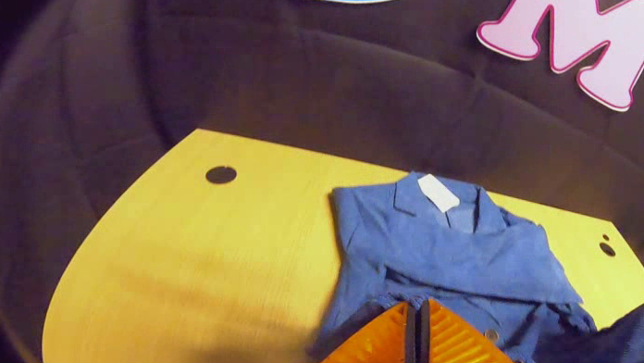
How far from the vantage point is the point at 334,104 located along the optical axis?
0.514 meters

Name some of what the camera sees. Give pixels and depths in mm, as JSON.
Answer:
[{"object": "yellow wooden bench", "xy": [194, 269], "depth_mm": 359}, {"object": "white tag", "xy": [438, 192], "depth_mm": 528}, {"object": "blue shirt", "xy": [463, 259], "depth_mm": 364}]

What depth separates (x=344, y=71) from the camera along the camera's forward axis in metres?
0.469

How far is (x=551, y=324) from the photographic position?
0.857 ft

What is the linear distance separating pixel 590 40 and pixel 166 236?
76.8cm

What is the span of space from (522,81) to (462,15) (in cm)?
17.0

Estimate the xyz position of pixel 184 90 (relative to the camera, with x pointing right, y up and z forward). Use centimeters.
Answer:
(-28.9, 20.2, 52.4)

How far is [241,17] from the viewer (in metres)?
0.426

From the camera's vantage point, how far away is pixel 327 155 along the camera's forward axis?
597 mm

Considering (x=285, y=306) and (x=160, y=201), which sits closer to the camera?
(x=285, y=306)

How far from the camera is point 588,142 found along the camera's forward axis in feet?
1.350

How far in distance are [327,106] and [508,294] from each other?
0.453 metres

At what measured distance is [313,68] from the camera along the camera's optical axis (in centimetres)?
47.4

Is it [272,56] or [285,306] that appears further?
[272,56]

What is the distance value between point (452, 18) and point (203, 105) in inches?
18.99

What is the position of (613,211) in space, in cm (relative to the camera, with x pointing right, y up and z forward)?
(74.1, -7.7, 48.5)

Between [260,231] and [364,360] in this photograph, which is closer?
[364,360]

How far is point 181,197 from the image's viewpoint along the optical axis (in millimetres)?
474
